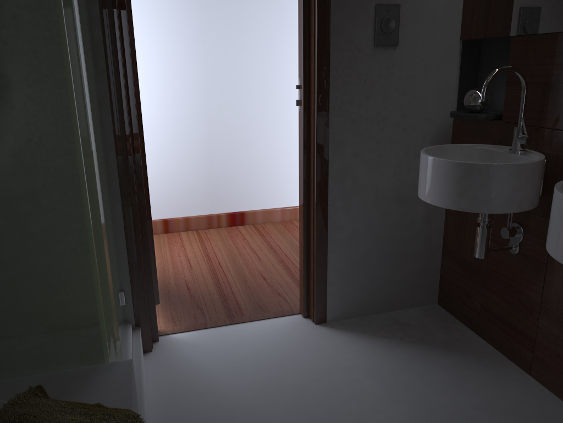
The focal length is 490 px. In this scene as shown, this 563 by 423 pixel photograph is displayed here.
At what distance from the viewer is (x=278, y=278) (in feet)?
9.22

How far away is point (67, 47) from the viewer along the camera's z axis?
1.05 m

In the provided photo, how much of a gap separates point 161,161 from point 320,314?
5.80 ft

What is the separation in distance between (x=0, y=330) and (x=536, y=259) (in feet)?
5.75

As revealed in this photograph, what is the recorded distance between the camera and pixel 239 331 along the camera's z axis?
2.27 metres

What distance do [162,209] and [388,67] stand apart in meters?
2.08

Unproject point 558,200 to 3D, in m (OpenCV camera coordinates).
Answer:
(0.69, -0.03, 1.21)

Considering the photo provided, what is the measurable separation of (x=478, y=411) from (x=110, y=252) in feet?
4.58

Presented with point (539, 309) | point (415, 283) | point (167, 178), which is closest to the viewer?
point (539, 309)

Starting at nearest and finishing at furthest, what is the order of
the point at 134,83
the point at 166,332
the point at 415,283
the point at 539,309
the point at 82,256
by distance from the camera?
the point at 82,256
the point at 539,309
the point at 134,83
the point at 166,332
the point at 415,283

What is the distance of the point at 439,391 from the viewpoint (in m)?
1.83

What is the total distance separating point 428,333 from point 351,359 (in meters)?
0.43

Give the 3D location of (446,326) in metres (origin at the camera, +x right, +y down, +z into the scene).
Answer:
(0.77, 0.54, 2.28)

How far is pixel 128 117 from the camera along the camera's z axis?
1849mm

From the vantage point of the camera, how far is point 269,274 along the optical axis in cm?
287

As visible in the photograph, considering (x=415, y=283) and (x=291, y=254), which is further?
(x=291, y=254)

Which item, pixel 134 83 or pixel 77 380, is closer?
pixel 77 380

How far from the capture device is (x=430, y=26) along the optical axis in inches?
81.5

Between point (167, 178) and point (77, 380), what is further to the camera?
point (167, 178)

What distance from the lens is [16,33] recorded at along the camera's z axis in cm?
102

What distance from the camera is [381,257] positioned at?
7.61 feet

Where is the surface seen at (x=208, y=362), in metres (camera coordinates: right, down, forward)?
(-0.30, 0.63, 2.03)

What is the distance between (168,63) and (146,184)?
152cm
